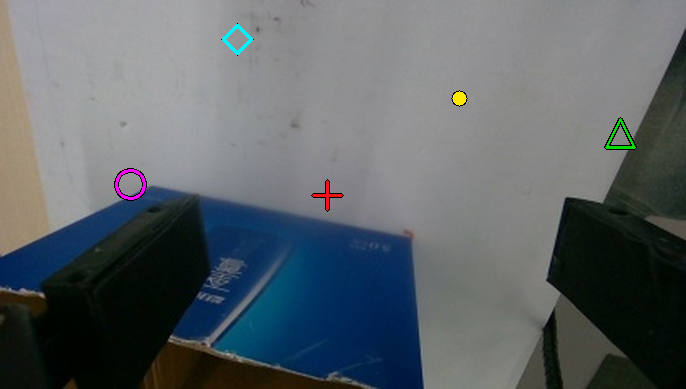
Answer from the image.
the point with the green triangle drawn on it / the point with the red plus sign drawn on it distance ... 23.1 centimetres
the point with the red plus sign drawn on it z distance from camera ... 30.7 centimetres
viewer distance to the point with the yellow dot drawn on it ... 26.6 centimetres
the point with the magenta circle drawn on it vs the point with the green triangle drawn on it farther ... the point with the magenta circle drawn on it
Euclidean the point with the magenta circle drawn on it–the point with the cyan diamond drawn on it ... 17.0 centimetres
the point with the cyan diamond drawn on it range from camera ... 27.0 centimetres
